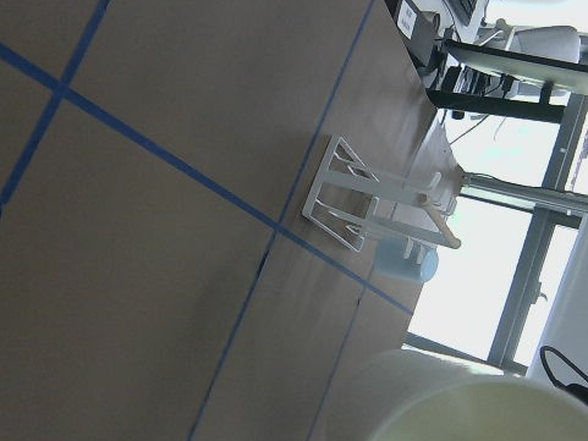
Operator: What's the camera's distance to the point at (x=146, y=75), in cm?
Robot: 51
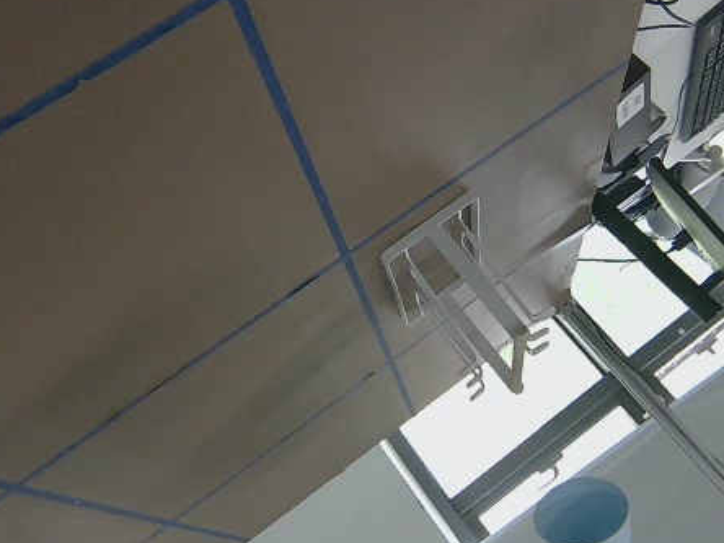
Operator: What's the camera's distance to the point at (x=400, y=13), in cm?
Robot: 55
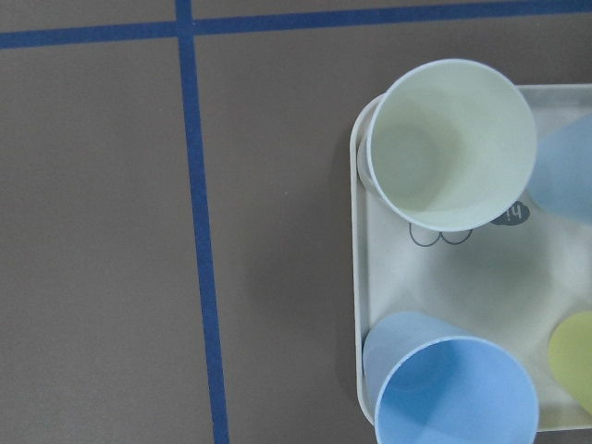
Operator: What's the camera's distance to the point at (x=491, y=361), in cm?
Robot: 22
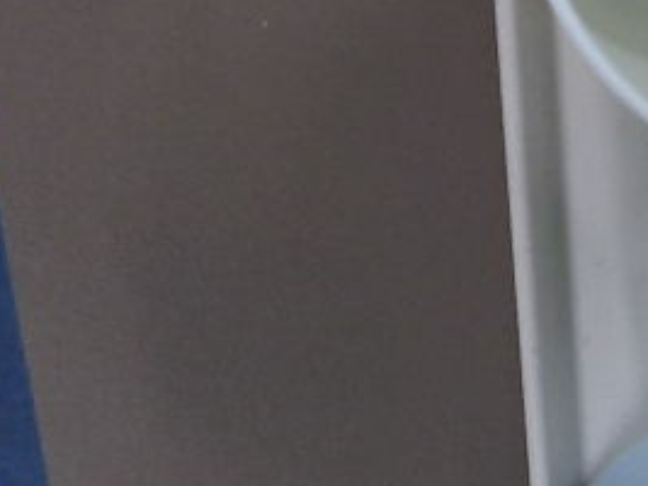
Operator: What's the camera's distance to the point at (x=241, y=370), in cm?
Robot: 21
